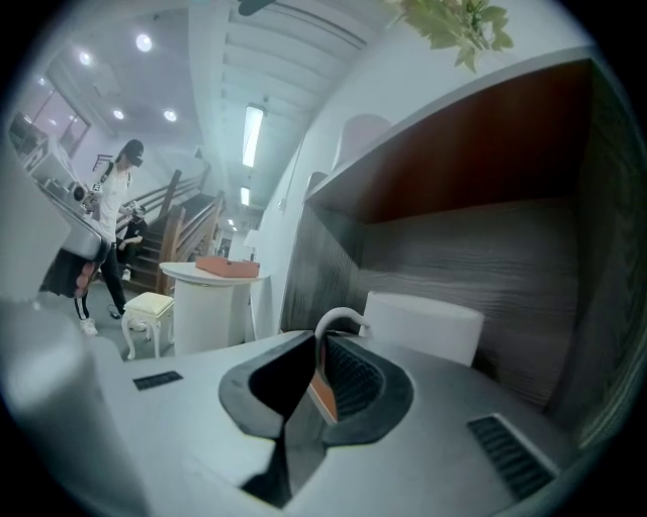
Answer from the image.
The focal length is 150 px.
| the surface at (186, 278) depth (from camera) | 479 mm |
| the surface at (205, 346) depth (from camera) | 636 mm |
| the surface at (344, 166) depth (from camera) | 140 mm |
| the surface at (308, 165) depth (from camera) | 990 mm |
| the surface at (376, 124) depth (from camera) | 150 mm |
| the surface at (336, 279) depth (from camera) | 272 mm |
